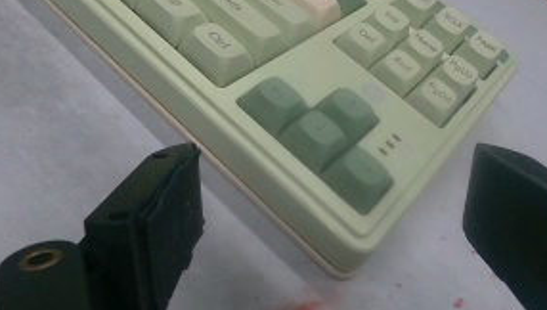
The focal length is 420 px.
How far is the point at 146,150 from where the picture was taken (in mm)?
147

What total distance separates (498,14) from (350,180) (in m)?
0.254

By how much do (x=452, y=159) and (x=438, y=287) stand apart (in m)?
0.068

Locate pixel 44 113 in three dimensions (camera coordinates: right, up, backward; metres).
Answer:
(-0.076, 0.014, -0.145)

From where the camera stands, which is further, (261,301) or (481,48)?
(481,48)

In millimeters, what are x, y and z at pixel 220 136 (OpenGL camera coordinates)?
(-17, 6, -141)

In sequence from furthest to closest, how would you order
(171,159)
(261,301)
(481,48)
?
(481,48) > (261,301) > (171,159)

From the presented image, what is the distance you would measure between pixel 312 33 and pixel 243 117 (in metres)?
0.057

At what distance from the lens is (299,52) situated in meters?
0.165

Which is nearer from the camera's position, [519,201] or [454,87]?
[519,201]

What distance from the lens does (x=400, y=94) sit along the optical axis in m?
0.165

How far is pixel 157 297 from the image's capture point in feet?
0.241

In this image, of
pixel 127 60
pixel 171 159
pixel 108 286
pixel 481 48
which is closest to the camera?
pixel 108 286

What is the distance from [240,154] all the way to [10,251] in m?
0.069

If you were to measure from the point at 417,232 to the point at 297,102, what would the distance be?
0.071 m

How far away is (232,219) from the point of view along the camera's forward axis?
0.462ft

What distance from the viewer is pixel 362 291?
5.42 inches

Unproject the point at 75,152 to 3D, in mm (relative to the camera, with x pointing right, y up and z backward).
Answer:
(-64, 1, -140)

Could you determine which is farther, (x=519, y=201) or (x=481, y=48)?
(x=481, y=48)

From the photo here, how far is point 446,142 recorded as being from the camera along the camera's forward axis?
6.19 inches

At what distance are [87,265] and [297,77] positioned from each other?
0.108 m

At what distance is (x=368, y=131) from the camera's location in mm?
149

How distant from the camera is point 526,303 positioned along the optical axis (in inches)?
3.04
